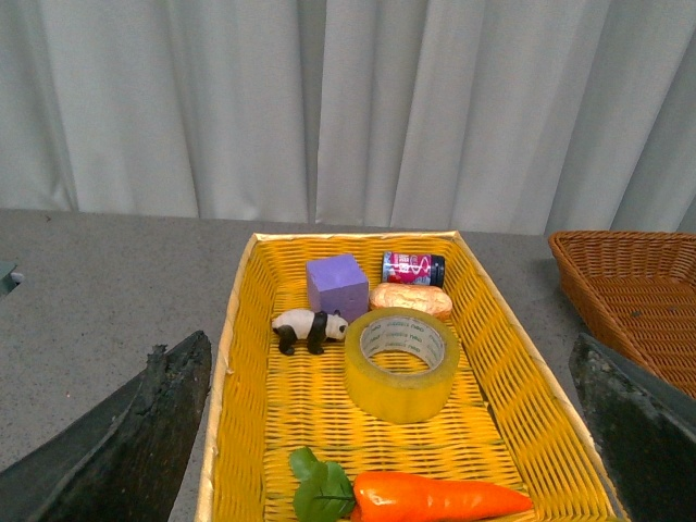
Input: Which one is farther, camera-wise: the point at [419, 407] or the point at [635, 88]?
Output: the point at [635, 88]
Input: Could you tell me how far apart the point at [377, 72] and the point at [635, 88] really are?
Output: approx. 37.0 centimetres
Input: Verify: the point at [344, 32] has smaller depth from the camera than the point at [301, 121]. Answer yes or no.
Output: yes
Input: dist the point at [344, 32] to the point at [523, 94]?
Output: approx. 26.7 centimetres
